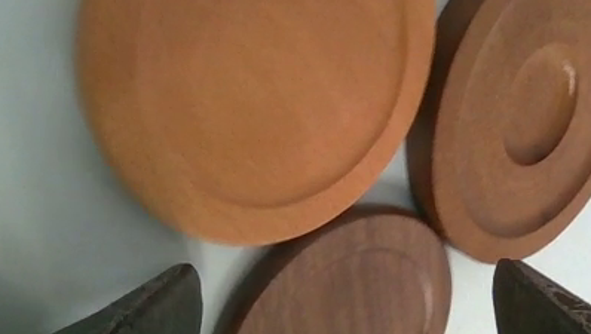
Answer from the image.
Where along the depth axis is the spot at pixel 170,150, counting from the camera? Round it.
Looks like 6 inches.
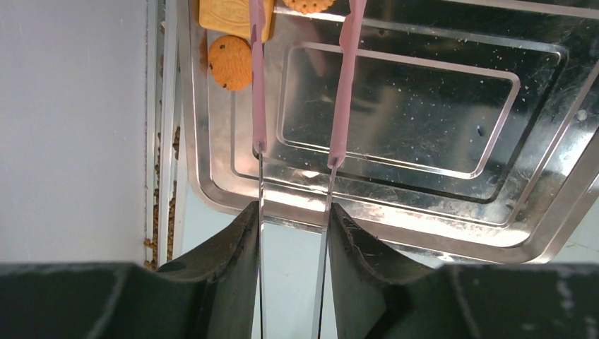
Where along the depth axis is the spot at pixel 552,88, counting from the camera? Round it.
Looks like 9 inches.
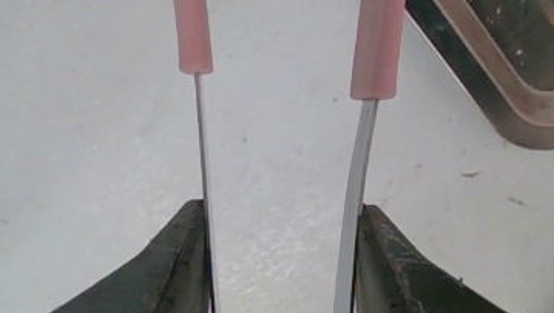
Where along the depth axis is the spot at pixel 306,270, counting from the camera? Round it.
Looks like 12 inches.
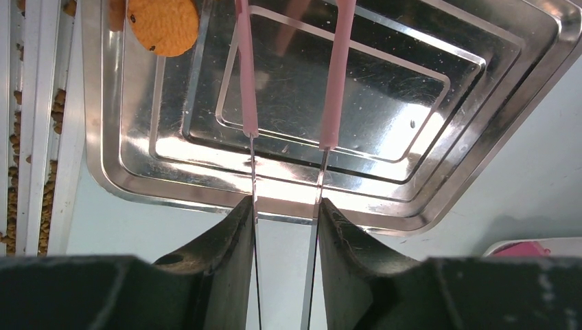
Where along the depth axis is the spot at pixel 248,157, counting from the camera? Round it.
Looks like 10 inches.
